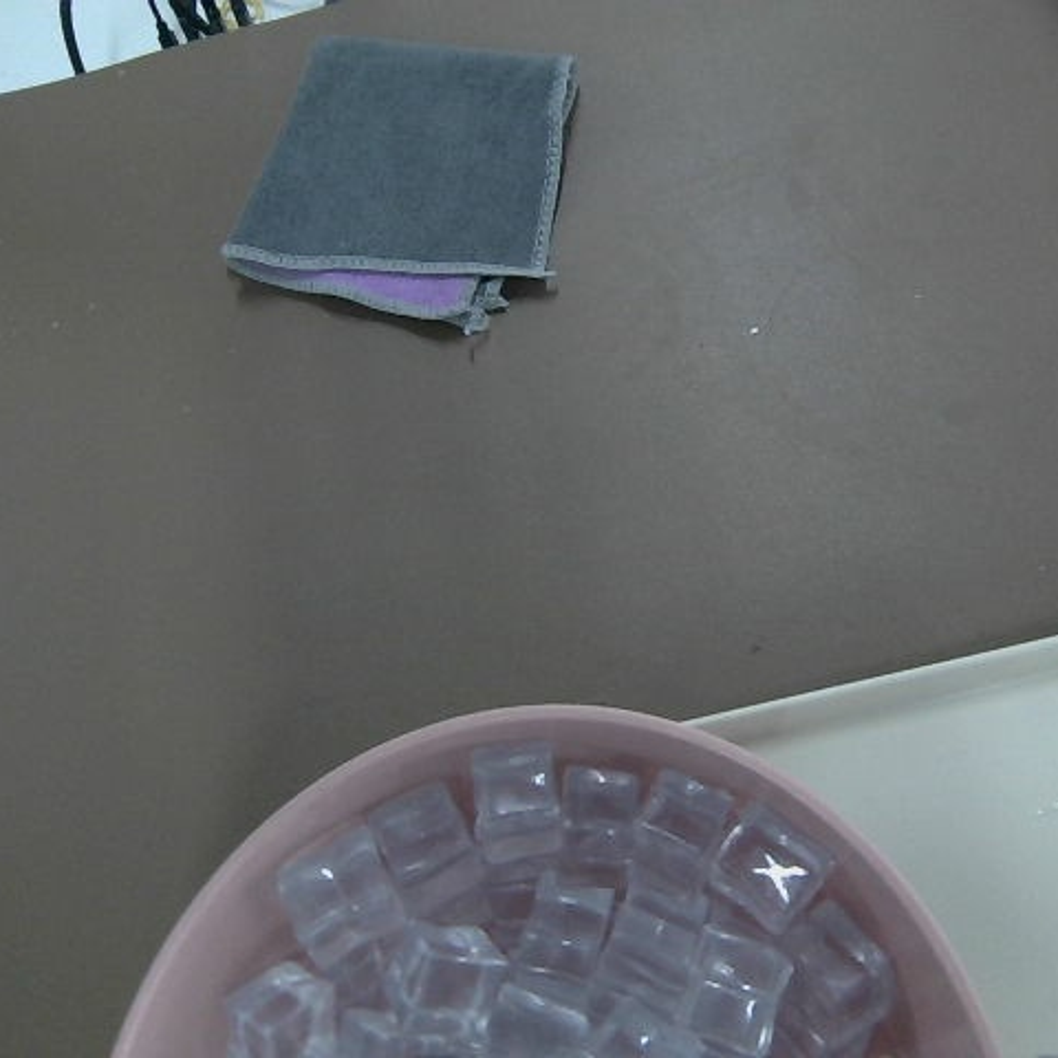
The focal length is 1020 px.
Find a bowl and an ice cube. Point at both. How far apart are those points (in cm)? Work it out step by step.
Bowl: pixel (232, 935), depth ≈ 25.0 cm
Ice cube: pixel (285, 1008), depth ≈ 25.7 cm
Gap in the image plane ≈ 2.4 cm
Depth gap = 25.7 − 25.0 = 0.7 cm
Distance = √(gap in the image plane² + depth gap²) = √(2.4² + 0.7²) = 2.5 cm
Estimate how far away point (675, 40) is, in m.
0.443
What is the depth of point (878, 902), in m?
0.232
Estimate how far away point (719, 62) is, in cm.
43.6
